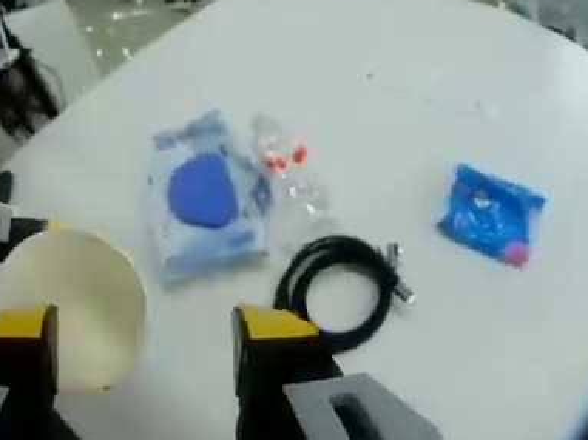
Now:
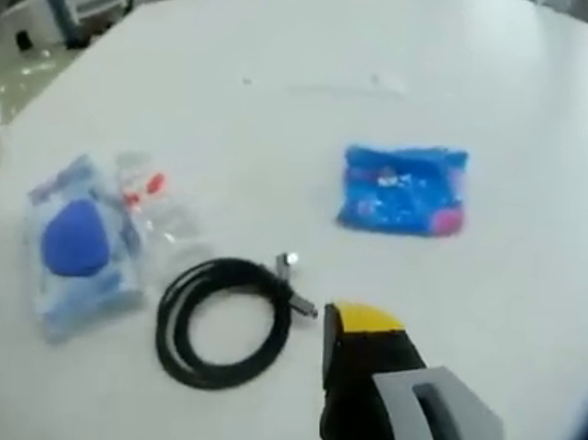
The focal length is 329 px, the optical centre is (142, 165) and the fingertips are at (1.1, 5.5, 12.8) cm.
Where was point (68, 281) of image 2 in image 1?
[194, 230]
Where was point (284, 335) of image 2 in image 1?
[383, 316]
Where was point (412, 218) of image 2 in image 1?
[494, 241]
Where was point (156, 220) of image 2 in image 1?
[300, 188]
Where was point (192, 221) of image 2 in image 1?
[325, 196]
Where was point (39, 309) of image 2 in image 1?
[162, 252]
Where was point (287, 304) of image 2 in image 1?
[391, 289]
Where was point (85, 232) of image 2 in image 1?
[214, 185]
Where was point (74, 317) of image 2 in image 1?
[199, 265]
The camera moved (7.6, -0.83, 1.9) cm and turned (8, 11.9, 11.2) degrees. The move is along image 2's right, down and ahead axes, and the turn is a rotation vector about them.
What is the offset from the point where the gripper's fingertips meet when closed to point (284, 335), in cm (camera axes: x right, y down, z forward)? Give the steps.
Match in image 1: (383, 316)
Lens distortion: too large to triangulate
Estimated depth ~ 19.7 cm
Right of the camera ~ 10.2 cm
Down from the camera ~ 12.2 cm
Offset = (right, down, depth) - fingertips = (10.2, 12.2, 19.7) - (1.1, 5.5, 12.8) = (9.1, 6.7, 6.9) cm
Between the fingers? no
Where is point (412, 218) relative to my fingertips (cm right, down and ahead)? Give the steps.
Match in image 1: (494, 241)
Lens distortion: too large to triangulate
Estimated depth ~ 20.6 cm
Right of the camera ~ 23.0 cm
Down from the camera ~ 4.5 cm
Offset = (right, down, depth) - fingertips = (23.0, 4.5, 20.6) - (1.1, 5.5, 12.8) = (21.9, -1.0, 7.8) cm
Between the fingers? no
